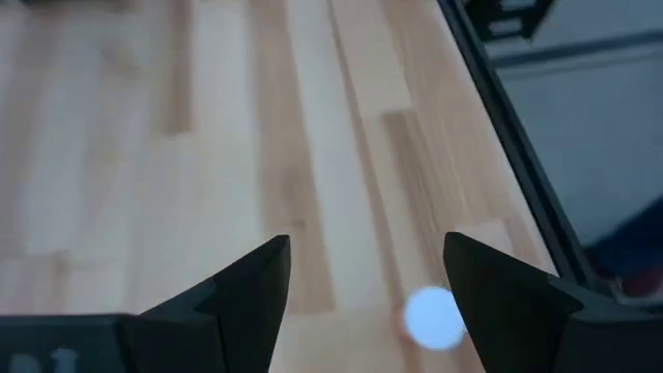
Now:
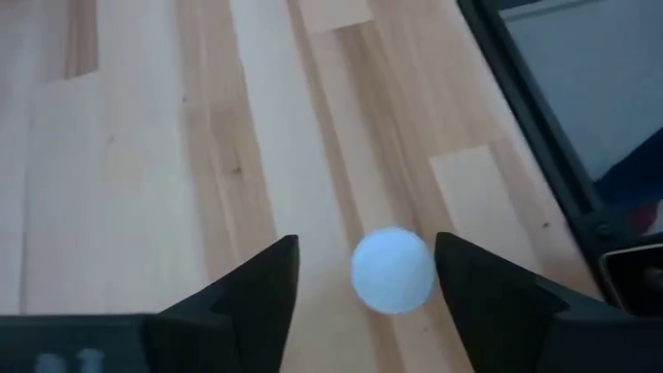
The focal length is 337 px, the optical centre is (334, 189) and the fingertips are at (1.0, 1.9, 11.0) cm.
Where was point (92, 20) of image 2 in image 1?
[189, 87]
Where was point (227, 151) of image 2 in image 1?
[292, 207]
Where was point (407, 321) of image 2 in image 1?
[433, 358]
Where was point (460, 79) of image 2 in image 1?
[482, 163]
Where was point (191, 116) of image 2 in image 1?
[263, 176]
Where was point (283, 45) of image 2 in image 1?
[341, 124]
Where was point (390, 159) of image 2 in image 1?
[425, 226]
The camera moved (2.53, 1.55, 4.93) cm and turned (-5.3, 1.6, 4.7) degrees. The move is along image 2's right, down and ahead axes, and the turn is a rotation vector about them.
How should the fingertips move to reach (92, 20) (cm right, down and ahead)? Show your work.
Same point in image 1: (189, 87)
Lens distortion: small
Without the rotation = (189, 87) rotated by (5.3, -1.6, -4.7) degrees = (163, 64)
Parallax in x = 163 - 92 = 71 px
Pixels from centre = 163 - 334 = -171 px
Depth = (focal length * move right - pixels from centre * move ahead) / parallax = (337 * 2.53 - (-171) * 4.93) / 71 = (852.61 - (-843.03)) / 71 = 1695.64 / 71 = 23.9 cm
Right of the camera ~ -17.4 cm
Down from the camera ~ -12.2 cm
Offset = (right, down, depth) - fingertips = (-17.4, -12.2, 23.9) - (1.0, 1.9, 11.0) = (-18.4, -14.1, 12.9) cm
Would the fingertips close on that exact spot? no
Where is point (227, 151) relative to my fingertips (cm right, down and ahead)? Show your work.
Same point in image 1: (292, 207)
Lens distortion: small
Without the rotation = (292, 207) rotated by (5.3, -1.6, -4.7) degrees = (283, 180)
Parallax in x = 283 - 227 = 56 px
Pixels from centre = 283 - 334 = -51 px
Depth = (focal length * move right - pixels from centre * move ahead) / parallax = (337 * 2.53 - (-51) * 4.93) / 56 = (852.61 - (-251.43)) / 56 = 1104.04 / 56 = 19.7 cm
Right of the camera = (x - centre x) * depth / focal length = (227 - 334) * 19.7 / 337 = -6.3 cm
Down from the camera = (y - centre y) * depth / focal length = (151 - 189) * 19.7 / 337 = -2.2 cm
Offset = (right, down, depth) - fingertips = (-6.3, -2.2, 19.7) - (1.0, 1.9, 11.0) = (-7.3, -4.1, 8.7) cm
Would the fingertips close on that exact spot? no
